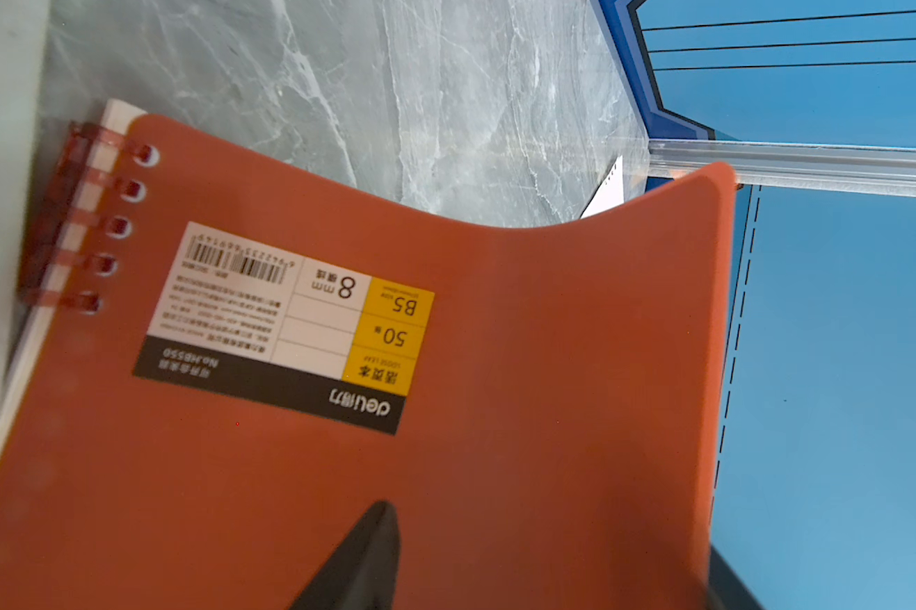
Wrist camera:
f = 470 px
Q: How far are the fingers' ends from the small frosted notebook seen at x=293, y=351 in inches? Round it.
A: 3 in
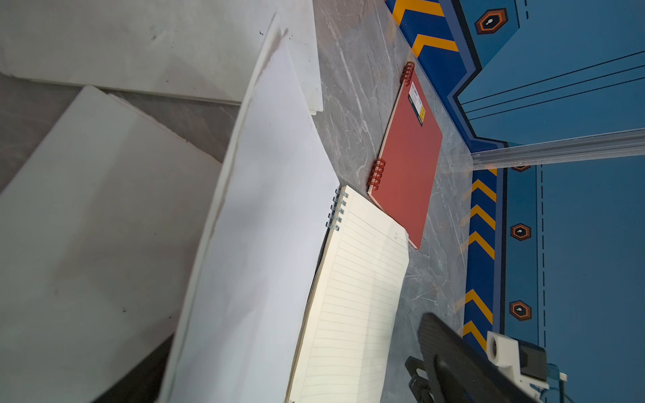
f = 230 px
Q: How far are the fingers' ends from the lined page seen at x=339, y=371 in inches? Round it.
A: 9 in
